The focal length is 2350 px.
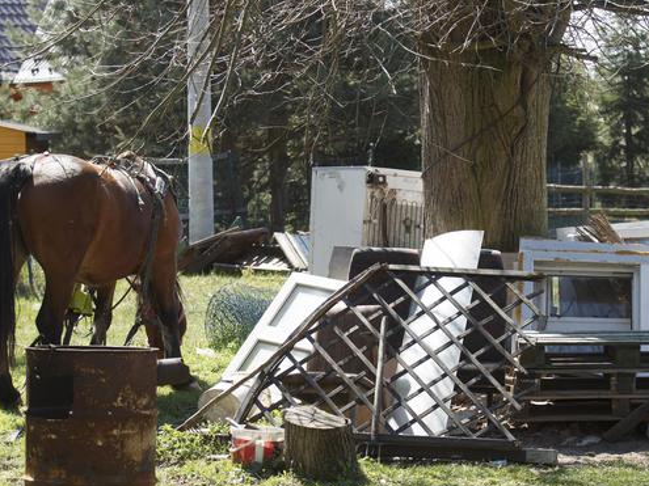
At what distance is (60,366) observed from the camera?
11.5 meters

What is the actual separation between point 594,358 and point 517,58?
3.43 m

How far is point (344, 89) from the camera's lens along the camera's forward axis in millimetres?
44114

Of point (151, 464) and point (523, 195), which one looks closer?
point (151, 464)

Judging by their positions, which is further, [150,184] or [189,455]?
[150,184]

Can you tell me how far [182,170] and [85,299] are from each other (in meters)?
27.6

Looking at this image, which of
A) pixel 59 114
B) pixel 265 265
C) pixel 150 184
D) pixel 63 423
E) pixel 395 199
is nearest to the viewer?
pixel 63 423

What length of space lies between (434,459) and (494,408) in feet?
7.33

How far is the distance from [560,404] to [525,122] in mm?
3543

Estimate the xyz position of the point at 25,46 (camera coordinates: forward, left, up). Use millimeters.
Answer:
(17156, 2177, 1432)

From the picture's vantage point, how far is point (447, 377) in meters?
17.5

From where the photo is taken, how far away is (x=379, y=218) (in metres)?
33.2

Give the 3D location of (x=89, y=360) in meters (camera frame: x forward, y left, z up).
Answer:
(11.36, 1.13, -0.57)

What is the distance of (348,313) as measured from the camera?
17.7 m

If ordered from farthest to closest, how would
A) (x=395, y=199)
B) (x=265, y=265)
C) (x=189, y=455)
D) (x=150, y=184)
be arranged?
(x=265, y=265) > (x=395, y=199) > (x=150, y=184) > (x=189, y=455)

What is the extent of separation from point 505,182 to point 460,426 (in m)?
5.57

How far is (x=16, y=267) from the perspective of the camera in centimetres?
1708

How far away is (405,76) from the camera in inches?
1731

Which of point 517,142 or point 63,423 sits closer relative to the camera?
point 63,423

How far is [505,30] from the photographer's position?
62.9 feet

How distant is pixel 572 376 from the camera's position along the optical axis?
18044 mm

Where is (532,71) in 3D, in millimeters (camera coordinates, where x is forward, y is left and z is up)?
(20562, -1826, 1505)

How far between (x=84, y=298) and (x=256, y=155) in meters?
29.7
